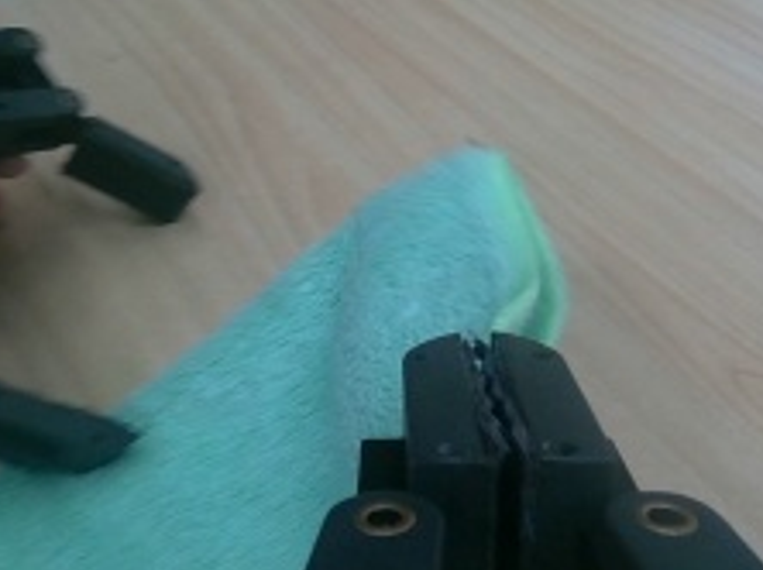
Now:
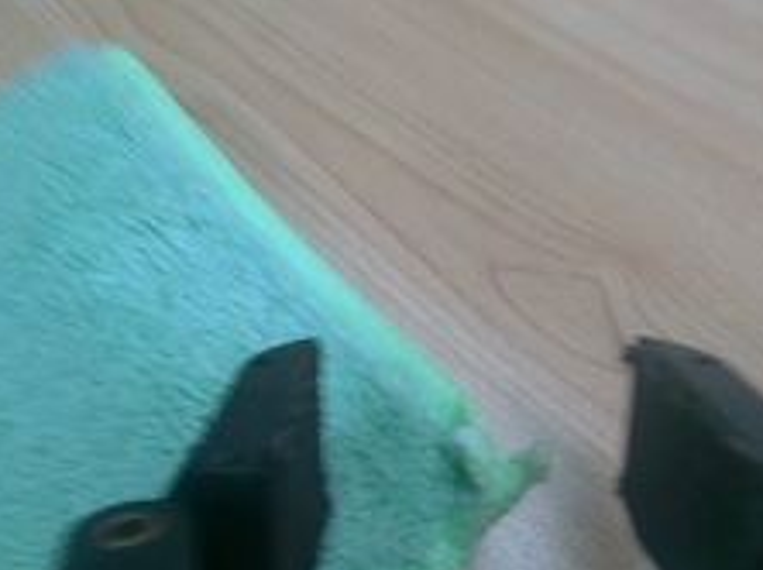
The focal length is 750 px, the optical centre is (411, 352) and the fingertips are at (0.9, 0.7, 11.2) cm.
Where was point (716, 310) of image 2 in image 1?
out of view
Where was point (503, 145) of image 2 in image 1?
[742, 291]
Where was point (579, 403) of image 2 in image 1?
out of view
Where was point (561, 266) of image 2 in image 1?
out of view
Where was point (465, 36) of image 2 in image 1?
[717, 213]
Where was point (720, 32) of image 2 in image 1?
out of view
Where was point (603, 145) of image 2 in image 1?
out of view
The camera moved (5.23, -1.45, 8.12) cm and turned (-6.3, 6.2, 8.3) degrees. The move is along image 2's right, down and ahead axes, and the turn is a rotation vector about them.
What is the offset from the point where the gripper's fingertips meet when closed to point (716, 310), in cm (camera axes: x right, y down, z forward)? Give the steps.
Same point in image 1: out of view, so can't triangulate
Depth ≈ 13.7 cm
Right of the camera = (x - centre x) · depth / focal length = (716 - 411) · 13.7 / 750 = 5.6 cm
Down from the camera = (y - centre y) · depth / focal length = (310 - 352) · 13.7 / 750 = -0.8 cm
Offset = (right, down, depth) - fingertips = (5.6, -0.8, 13.7) - (0.9, 0.7, 11.2) = (4.7, -1.5, 2.5) cm
Between the fingers? no
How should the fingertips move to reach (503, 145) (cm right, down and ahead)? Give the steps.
Same point in image 1: (742, 291)
Lens distortion: small
With the camera's turn undone = (742, 291) rotated by (6.3, -6.2, -8.3) degrees = (637, 171)
Disparity in x = 637 - 503 = 134 px
Pixels from centre = 637 - 411 = 226 px
Depth = (focal length · move right - pixels from centre · move ahead) / disparity = (750 · 5.23 - 226 · 8.12) / 134 = (3922.5 - 1835.12) / 134 = 2087.38 / 134 = 15.6 cm
Right of the camera = (x - centre x) · depth / focal length = (503 - 411) · 15.6 / 750 = 1.9 cm
Down from the camera = (y - centre y) · depth / focal length = (145 - 352) · 15.6 / 750 = -4.3 cm
Offset = (right, down, depth) - fingertips = (1.9, -4.3, 15.6) - (0.9, 0.7, 11.2) = (1.0, -5.0, 4.4) cm
Between the fingers? no
